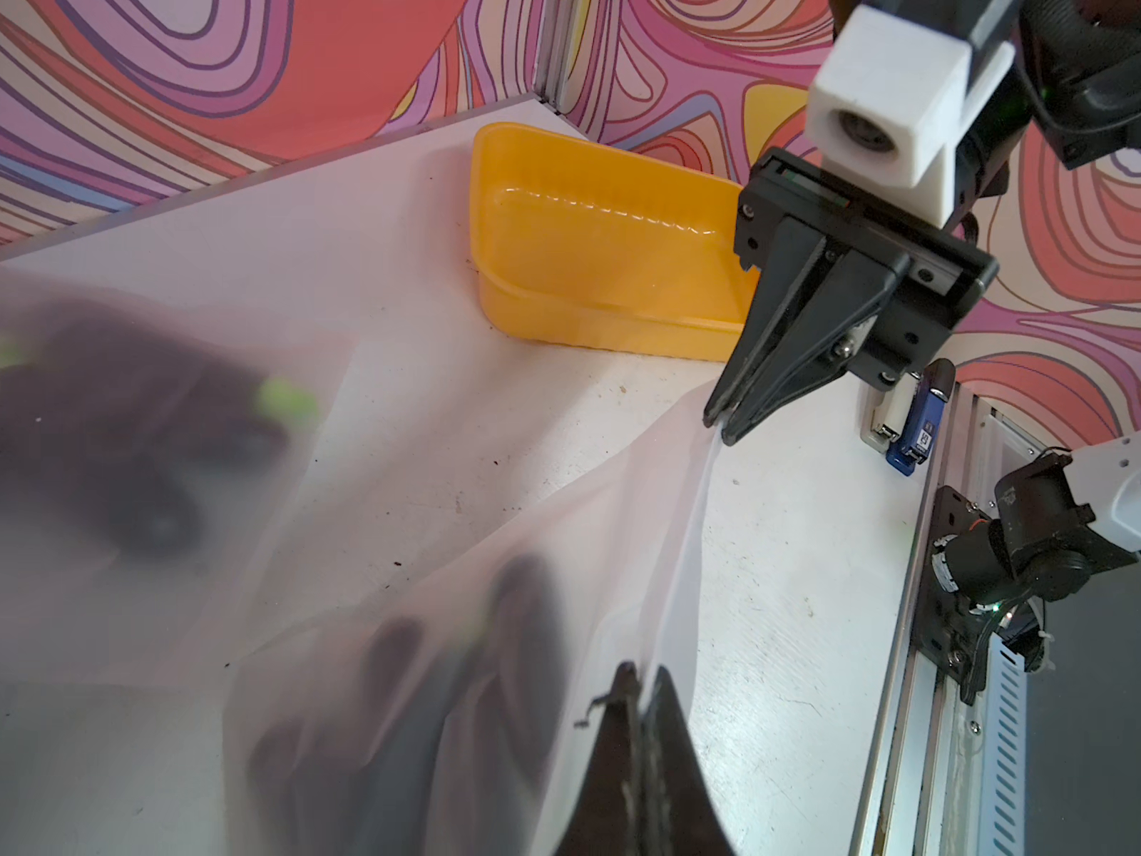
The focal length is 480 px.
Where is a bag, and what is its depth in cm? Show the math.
Position in the image: (137, 414)
Opposite edges: (86, 681), (150, 301)
Apparent size = sqrt((150 - 86)^2 + (681 - 301)^2) = 385 px
Physical size ≈ 24.7 cm
Depth = focal length * physical size / apparent size = 480 * 24.7 / 385 = 30.8 cm
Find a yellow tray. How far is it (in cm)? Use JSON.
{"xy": [602, 230], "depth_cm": 57.8}
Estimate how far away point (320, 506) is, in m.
0.32
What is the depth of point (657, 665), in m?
0.09
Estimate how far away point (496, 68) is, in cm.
65.3
